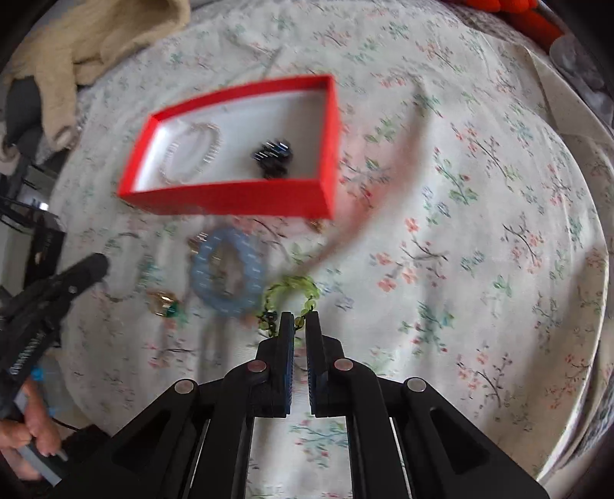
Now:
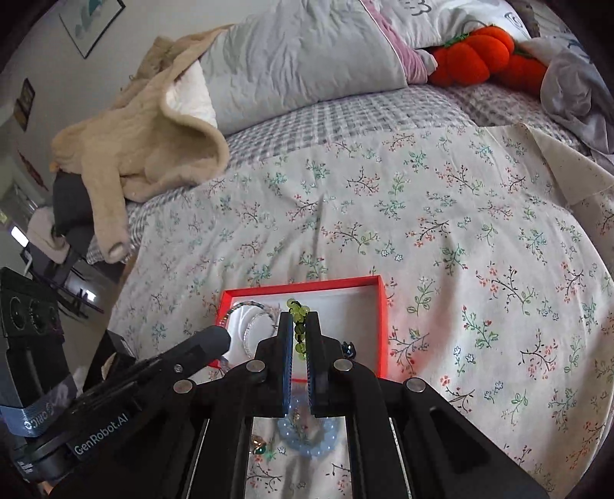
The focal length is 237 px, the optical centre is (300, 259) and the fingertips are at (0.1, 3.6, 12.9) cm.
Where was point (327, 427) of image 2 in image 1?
[250, 271]
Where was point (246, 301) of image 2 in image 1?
[172, 121]
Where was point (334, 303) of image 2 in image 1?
[271, 110]
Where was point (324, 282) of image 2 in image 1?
[261, 82]
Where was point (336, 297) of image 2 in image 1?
[274, 103]
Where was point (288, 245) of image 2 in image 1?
[235, 80]
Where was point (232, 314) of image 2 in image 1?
[155, 139]
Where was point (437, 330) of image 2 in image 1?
[401, 163]
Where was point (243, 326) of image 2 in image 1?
[165, 148]
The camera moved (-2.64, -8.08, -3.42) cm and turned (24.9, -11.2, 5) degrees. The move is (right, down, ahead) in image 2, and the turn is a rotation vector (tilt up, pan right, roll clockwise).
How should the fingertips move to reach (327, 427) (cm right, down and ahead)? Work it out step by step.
Match in image 1: (250, 271)
Lens distortion: too large to triangulate
Estimated depth ≈ 18.6 cm
Right of the camera ≈ 2.6 cm
Down from the camera ≈ 16.2 cm
Offset = (right, down, depth) − fingertips = (2.6, 16.2, 18.6) − (0.1, 3.6, 12.9) = (2.5, 12.6, 5.7) cm
Between the fingers? no
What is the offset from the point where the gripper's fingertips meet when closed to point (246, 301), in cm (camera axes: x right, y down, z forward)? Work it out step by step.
Match in image 1: (172, 121)
Lens distortion: too large to triangulate
Estimated depth ≈ 27.2 cm
Right of the camera ≈ -6.4 cm
Down from the camera ≈ 4.9 cm
Offset = (right, down, depth) − fingertips = (-6.4, 4.9, 27.2) − (0.1, 3.6, 12.9) = (-6.5, 1.3, 14.3) cm
Between the fingers? no
